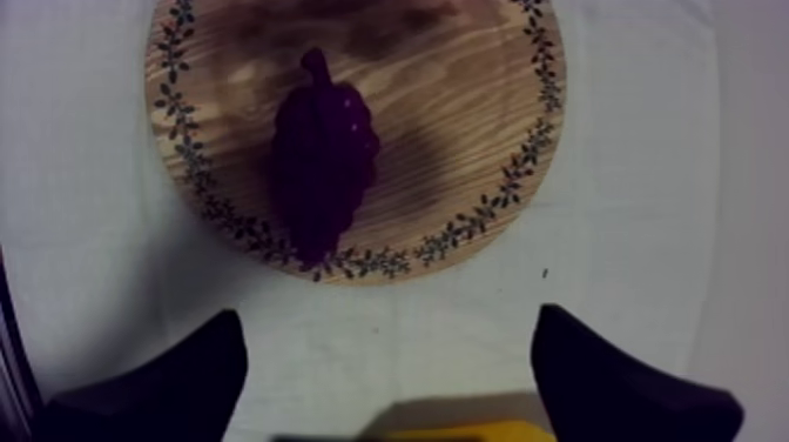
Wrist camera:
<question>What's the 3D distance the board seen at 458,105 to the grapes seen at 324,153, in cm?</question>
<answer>I'd say 11 cm.</answer>
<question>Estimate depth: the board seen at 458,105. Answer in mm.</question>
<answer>About 314 mm.</answer>
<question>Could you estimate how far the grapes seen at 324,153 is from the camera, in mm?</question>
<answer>Its depth is about 253 mm.</answer>
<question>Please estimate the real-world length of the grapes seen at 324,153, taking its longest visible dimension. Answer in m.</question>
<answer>Around 0.11 m long.</answer>
